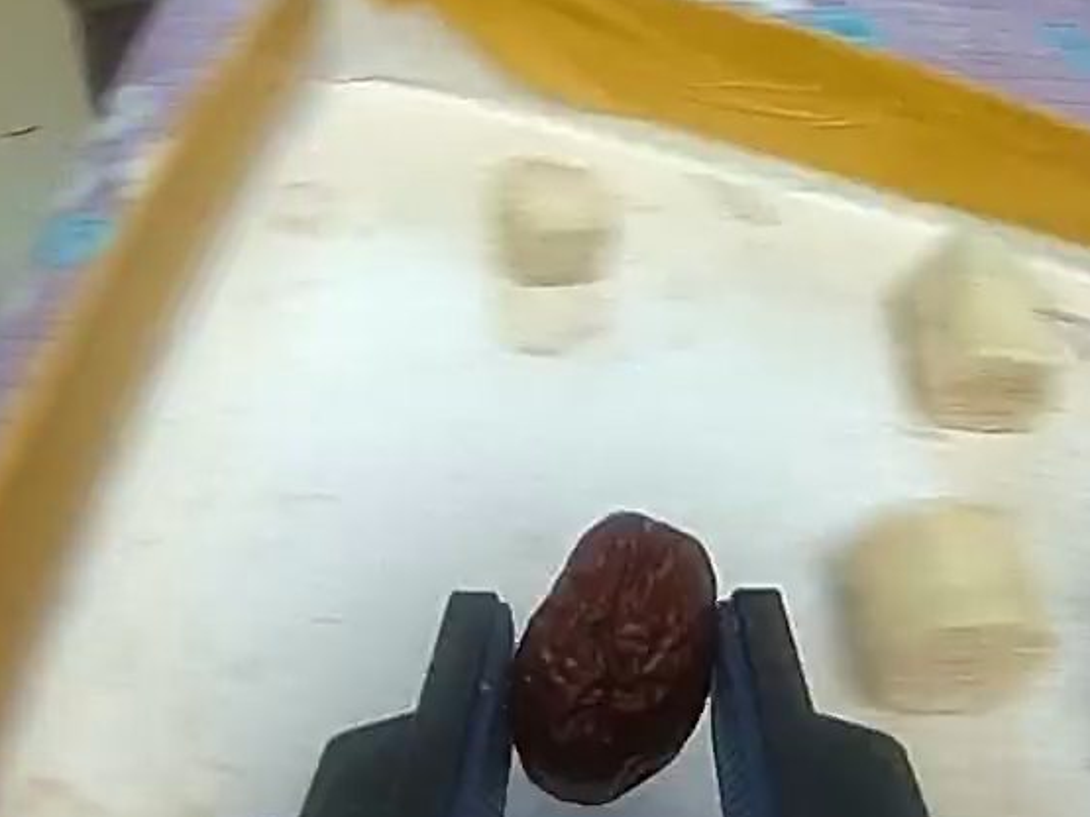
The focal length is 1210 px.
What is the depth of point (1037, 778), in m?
0.21
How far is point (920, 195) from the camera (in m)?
0.29
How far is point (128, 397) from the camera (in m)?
0.20
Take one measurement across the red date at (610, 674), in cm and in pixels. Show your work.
Real size ≈ 2.9 cm
Edge pixels: (552, 792), (681, 533)
Size in pixels = sqrt((681 - 552)^2 + (792 - 533)^2) = 289 px
